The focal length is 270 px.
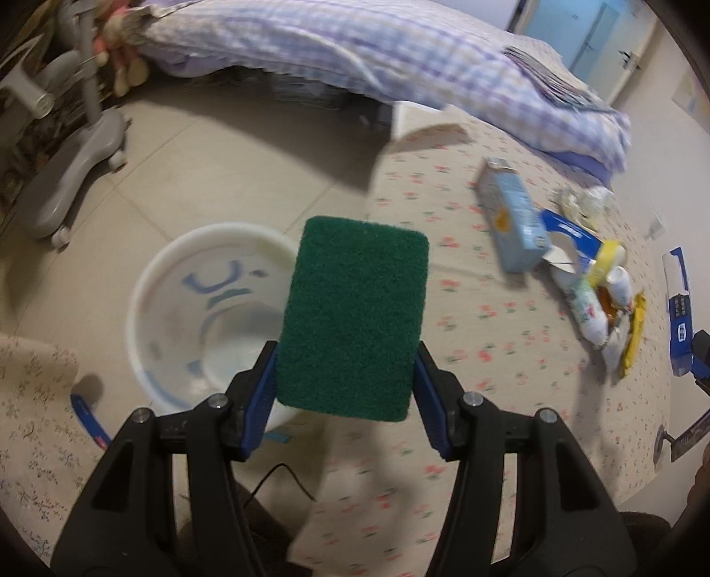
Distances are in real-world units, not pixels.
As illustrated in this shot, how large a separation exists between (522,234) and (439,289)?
0.092 metres

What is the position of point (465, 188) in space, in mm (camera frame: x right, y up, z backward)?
(140, 106, -282)

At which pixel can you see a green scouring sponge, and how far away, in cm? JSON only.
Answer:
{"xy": [355, 315], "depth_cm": 10.5}

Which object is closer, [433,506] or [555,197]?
[433,506]

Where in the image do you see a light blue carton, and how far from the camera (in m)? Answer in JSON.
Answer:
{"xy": [510, 222], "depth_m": 0.216}

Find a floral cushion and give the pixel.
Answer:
(31, 422)

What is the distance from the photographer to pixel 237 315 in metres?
0.378

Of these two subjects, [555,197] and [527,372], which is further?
[555,197]

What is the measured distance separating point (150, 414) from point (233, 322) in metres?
0.331

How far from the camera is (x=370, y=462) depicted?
166mm

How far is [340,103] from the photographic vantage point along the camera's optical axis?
2.624ft

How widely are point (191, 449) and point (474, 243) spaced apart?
271 millimetres

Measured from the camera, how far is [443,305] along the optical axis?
0.721 ft

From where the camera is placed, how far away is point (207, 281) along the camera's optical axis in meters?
0.291

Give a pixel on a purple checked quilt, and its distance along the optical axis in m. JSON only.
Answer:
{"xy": [400, 58], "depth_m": 0.390}

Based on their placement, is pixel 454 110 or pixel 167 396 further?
pixel 454 110

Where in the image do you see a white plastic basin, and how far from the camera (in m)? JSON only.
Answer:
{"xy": [178, 306], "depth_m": 0.261}

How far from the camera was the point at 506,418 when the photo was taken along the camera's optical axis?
0.067 meters

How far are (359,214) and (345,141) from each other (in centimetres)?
28.3

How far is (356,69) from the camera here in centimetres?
43.1

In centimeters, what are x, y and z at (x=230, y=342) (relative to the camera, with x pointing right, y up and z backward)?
(-16.6, -9.2, -36.8)

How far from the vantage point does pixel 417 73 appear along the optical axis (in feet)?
1.289

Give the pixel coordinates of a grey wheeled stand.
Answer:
(67, 169)
